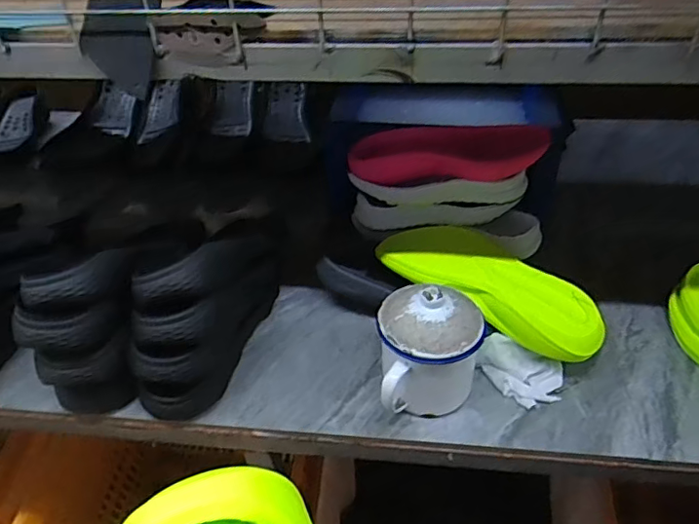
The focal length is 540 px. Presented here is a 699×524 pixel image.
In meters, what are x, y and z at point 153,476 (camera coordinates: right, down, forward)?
(-0.422, 0.463, 1.173)

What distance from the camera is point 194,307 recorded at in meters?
0.53

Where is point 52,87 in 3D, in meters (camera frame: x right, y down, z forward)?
(-0.662, -0.389, 1.212)

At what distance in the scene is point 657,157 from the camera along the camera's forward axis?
1007 millimetres

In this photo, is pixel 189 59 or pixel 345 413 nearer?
pixel 189 59

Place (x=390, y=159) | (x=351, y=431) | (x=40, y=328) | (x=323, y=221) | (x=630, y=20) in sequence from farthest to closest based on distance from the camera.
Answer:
1. (x=323, y=221)
2. (x=390, y=159)
3. (x=351, y=431)
4. (x=40, y=328)
5. (x=630, y=20)

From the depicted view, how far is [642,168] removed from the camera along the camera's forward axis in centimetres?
104.3

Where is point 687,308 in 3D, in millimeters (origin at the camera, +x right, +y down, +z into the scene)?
(402, 55, 647)

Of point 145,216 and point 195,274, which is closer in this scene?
point 195,274

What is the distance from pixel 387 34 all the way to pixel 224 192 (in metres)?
0.69

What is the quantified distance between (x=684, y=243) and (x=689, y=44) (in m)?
0.76

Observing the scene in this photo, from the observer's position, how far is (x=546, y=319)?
23.04 inches

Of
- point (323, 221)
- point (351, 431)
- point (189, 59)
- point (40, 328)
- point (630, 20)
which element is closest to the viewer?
point (630, 20)

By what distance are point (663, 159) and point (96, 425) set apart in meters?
1.01

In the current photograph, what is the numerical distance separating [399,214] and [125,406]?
39.8cm

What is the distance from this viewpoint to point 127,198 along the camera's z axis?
107.1cm

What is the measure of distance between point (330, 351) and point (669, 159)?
0.74 metres

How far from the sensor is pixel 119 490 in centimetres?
114.2

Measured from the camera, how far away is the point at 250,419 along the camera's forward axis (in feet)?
1.94

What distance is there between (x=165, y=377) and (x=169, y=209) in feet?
1.99

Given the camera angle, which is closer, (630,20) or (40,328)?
(630,20)

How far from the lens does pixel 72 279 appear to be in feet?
1.68

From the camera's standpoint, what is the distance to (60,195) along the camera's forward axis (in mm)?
1054
